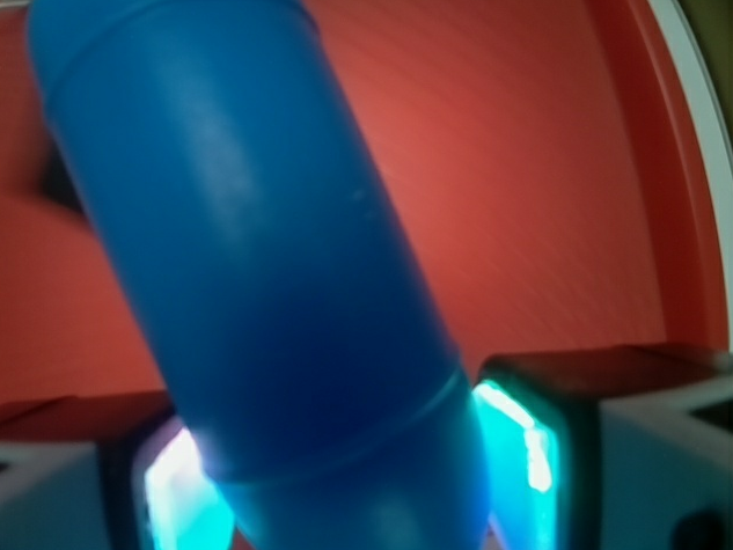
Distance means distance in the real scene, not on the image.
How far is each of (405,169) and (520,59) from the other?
0.228ft

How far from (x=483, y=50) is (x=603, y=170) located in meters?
0.074

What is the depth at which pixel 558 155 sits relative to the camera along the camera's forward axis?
0.165 m

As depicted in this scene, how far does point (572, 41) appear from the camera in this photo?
0.163 metres

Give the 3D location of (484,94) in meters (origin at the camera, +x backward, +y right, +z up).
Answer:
(-0.164, 0.051, 0.078)

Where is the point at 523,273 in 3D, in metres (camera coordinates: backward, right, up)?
(-0.166, 0.068, 0.001)

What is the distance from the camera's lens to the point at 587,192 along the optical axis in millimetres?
166

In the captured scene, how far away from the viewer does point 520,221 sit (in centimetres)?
16.6

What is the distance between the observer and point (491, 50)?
162 mm

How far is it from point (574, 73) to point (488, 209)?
0.236ft

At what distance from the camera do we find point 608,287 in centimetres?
16.7

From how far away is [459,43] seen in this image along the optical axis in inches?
6.38

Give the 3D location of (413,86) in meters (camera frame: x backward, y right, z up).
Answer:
(-0.162, 0.020, 0.080)

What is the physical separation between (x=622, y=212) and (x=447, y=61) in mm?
100

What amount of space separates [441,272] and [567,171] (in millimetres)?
70

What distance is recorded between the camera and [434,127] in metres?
0.163

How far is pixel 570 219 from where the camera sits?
0.166 metres

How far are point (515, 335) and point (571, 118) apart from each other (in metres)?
0.097
